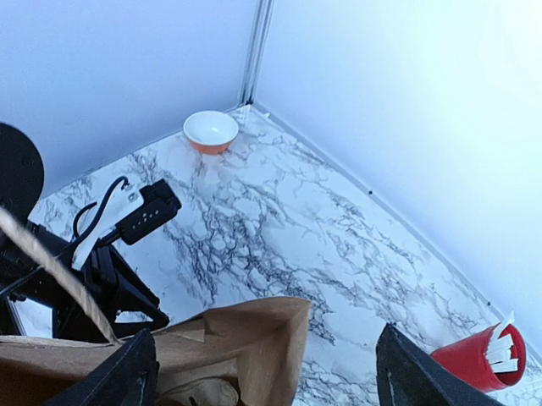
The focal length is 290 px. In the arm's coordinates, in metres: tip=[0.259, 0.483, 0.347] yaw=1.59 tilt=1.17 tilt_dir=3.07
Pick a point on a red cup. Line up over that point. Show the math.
Red cup: at (463, 359)
Going straight down, the gripper lands at: (221, 390)
Gap right in the image ≈ 0.348 m
Gap up in the image ≈ 0.002 m
Image right, in the arm's axes = (cos(yaw), sin(yaw)) = (cos(1.59), sin(1.59)) = (-0.019, 1.000)
Image up, in the arm's axes = (-sin(yaw), cos(yaw)) = (-1.000, -0.019)
Move = gap right × image right + gap up × image up = 0.348 × (-0.019, 1.000) + 0.002 × (-1.000, -0.019) = (-0.009, 0.348) m
Goal = tip + move = (0.259, 0.483) + (-0.009, 0.348) = (0.250, 0.831) m
Distance to move = √((-0.009)² + 0.348²) = 0.348 m
Lined up to begin with (within 0.02 m)? 0.348 ≥ 0.02, so no
